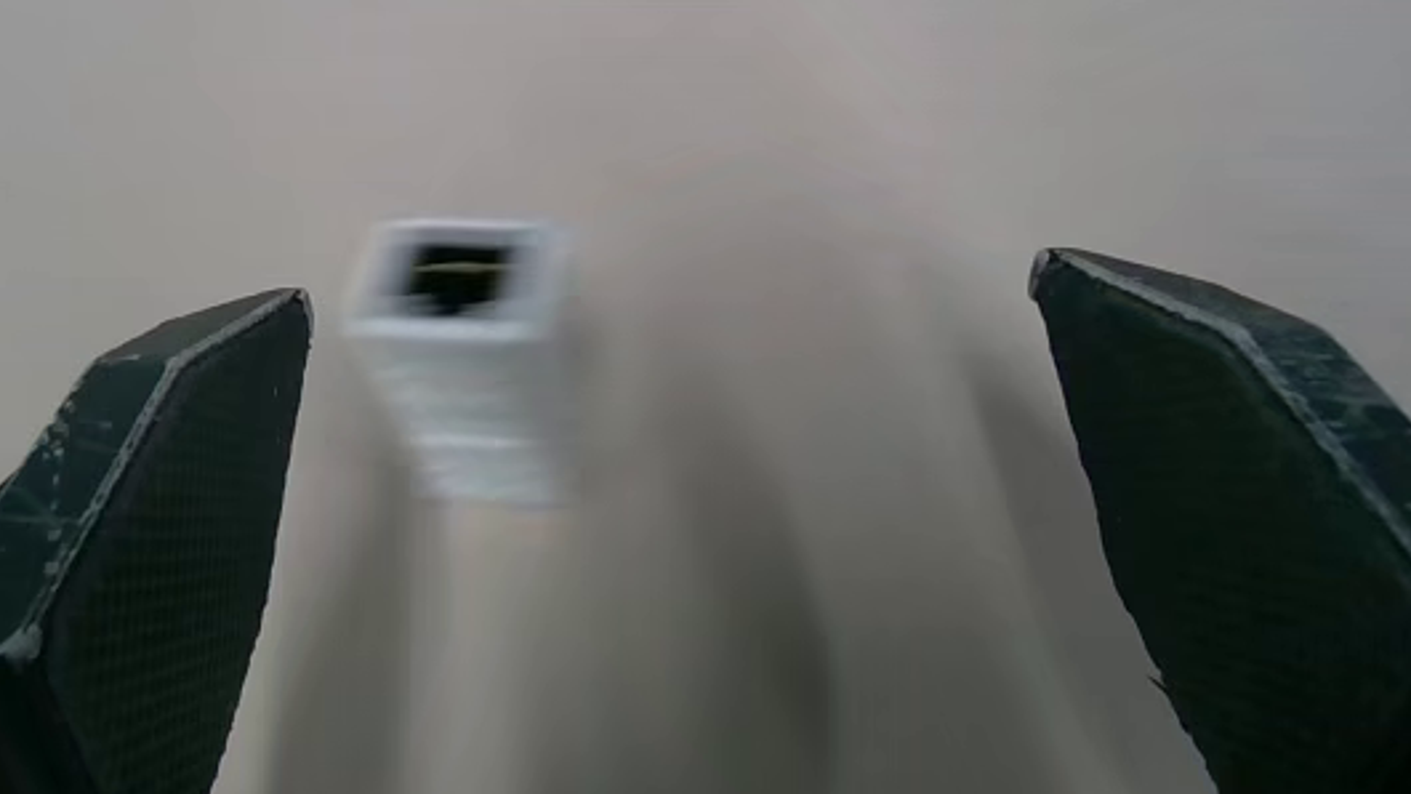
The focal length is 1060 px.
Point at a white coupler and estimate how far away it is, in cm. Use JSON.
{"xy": [461, 347], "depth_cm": 10.3}
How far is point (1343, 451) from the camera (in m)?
0.06
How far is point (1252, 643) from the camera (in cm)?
6.7
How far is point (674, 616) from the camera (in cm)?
11.2
